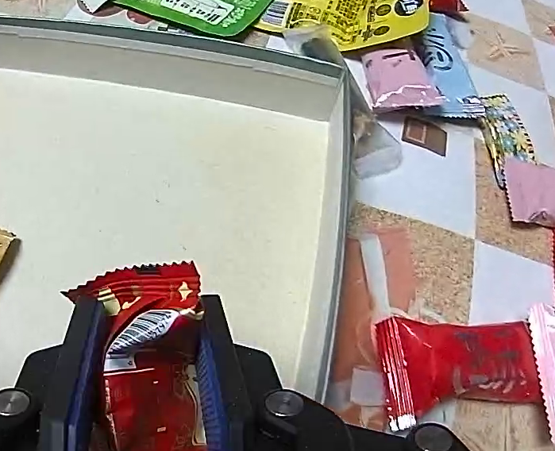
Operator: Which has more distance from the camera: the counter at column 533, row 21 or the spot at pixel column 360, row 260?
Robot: The counter at column 533, row 21
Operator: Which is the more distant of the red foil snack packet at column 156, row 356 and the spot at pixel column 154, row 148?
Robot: The spot at pixel column 154, row 148
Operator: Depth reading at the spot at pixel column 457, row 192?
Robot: About 0.23 metres
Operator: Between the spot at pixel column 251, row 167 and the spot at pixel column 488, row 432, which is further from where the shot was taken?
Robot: The spot at pixel column 251, row 167
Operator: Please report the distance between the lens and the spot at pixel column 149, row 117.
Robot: About 0.22 metres
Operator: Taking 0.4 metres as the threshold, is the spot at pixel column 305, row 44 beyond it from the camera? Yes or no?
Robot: No
